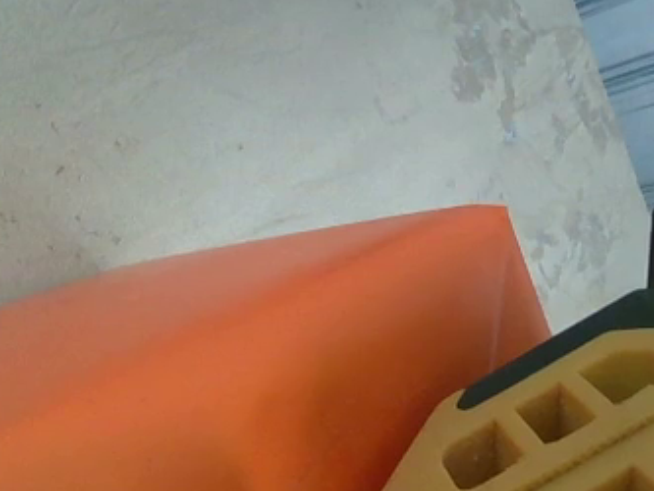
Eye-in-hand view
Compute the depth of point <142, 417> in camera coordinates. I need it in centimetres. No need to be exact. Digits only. 9
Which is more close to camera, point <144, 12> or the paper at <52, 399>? paper at <52, 399>
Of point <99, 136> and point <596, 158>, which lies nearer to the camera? point <99, 136>
